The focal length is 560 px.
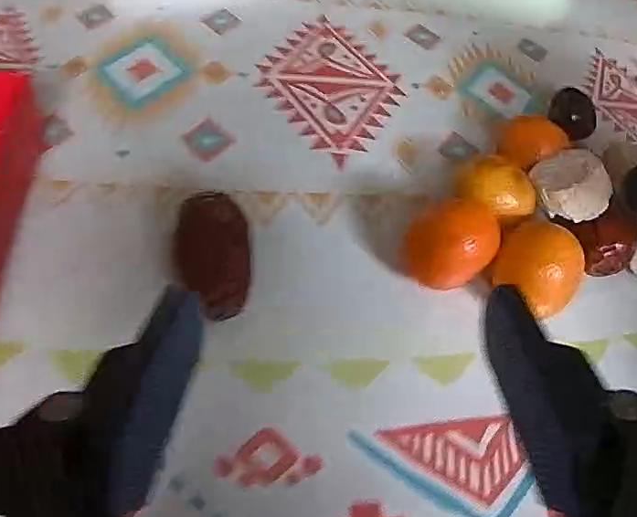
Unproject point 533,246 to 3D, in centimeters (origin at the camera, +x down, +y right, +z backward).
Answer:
(-0.2, 7.5, -18.7)

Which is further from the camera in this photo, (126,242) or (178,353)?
(126,242)

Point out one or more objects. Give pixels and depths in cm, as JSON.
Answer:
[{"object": "lone red date", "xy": [211, 252], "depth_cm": 18.0}, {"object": "tabletop", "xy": [345, 445], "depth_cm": 17.4}]

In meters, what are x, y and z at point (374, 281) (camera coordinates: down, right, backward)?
(0.009, 0.020, -0.208)

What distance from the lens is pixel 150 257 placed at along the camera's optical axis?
200mm

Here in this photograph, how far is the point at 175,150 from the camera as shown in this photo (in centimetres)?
22.8

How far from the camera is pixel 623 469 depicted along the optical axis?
0.212 feet

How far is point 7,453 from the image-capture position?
7.0 cm

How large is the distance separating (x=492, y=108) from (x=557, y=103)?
34 millimetres

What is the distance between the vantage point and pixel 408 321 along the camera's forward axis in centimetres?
20.1

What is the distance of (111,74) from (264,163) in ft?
0.304

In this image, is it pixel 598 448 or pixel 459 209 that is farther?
pixel 459 209

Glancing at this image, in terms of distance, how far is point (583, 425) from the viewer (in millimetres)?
76

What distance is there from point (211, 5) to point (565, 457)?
0.289 meters

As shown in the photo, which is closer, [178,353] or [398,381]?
[178,353]

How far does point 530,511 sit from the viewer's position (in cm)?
16.6

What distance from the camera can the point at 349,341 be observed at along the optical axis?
19.4cm

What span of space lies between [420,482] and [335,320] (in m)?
0.064
